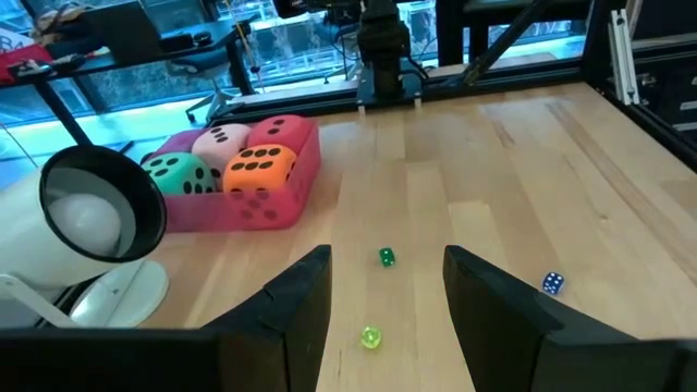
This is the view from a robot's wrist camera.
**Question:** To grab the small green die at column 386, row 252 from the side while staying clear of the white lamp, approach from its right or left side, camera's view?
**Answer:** right

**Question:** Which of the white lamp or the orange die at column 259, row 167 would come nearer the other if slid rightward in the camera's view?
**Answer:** the white lamp

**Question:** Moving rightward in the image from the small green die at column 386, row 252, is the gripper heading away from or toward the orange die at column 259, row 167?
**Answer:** away from

